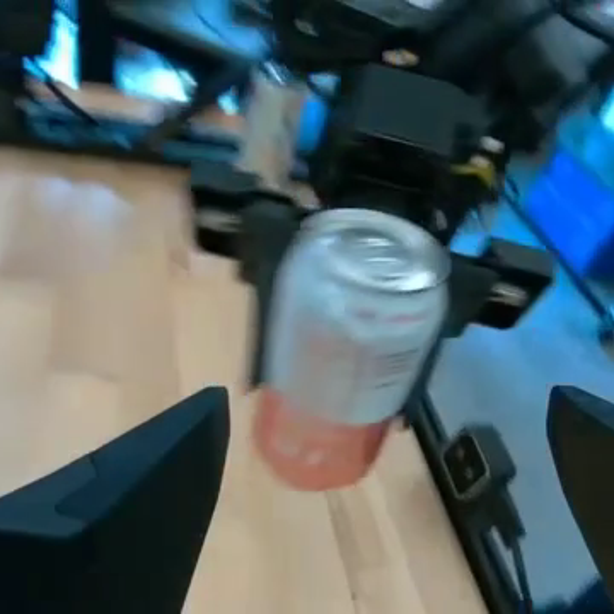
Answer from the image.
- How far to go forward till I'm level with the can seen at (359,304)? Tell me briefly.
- Something like 0.075 meters.
